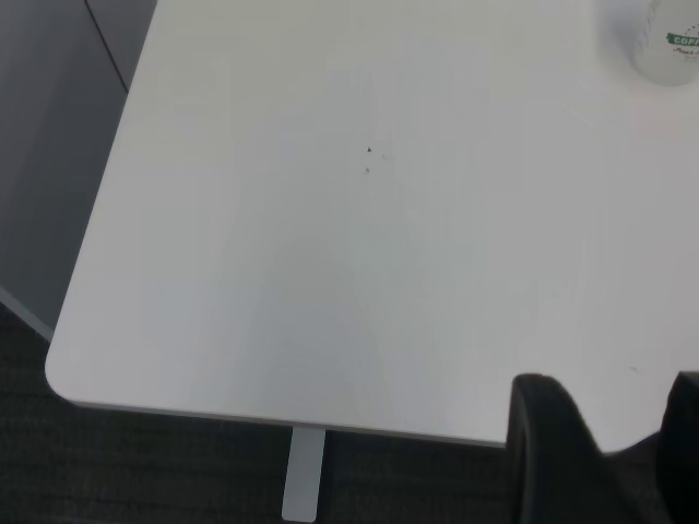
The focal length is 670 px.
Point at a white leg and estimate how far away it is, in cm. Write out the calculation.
Location: (299, 507)
Opposite edges: (287, 473), (320, 476)
Size in pixels = √((320 - 287)² + (476 - 473)²) = 33 px
Physical size ≈ 6.5 cm
Distance = focal length × physical size / size in pixels = 670 × 6.5 / 33 = 132.0 cm
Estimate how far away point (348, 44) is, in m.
0.618
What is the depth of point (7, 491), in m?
1.312
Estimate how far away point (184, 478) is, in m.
1.311
